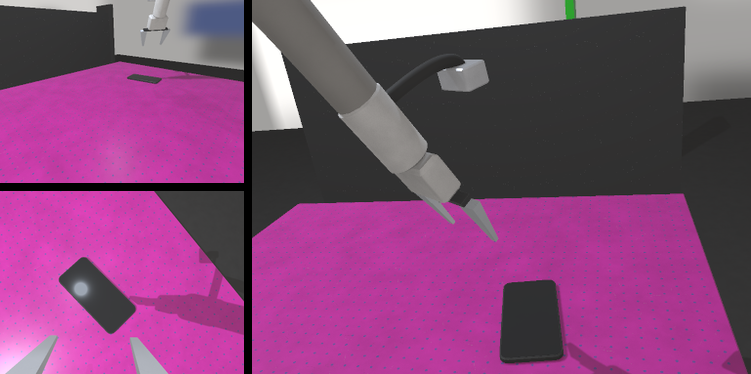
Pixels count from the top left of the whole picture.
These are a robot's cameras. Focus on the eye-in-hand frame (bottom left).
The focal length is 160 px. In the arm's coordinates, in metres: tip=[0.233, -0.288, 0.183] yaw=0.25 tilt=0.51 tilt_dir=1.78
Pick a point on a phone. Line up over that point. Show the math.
Phone: at (97, 294)
Spot straight below the gripper: (96, 329)
Error right in the picture ~ -0.002 m
Error up in the picture ~ 0.070 m
Picture right, in the arm's axes = (cos(yaw), sin(yaw)) = (cos(0.25), sin(0.25)) = (0.969, 0.247)
Picture up, in the arm's axes = (-sin(yaw), cos(yaw)) = (-0.247, 0.969)
Move = error right * picture right + error up * picture up = -0.002 * (0.969, 0.247) + 0.070 * (-0.247, 0.969) = (-0.019, 0.067) m
Goal = tip + move = (0.233, -0.288) + (-0.019, 0.067) = (0.214, -0.221) m
Distance to move = sqrt((-0.019)**2 + 0.067**2) = 0.070 m
Lined up to begin with (within 0.02 m)? 0.070 >= 0.02, so no
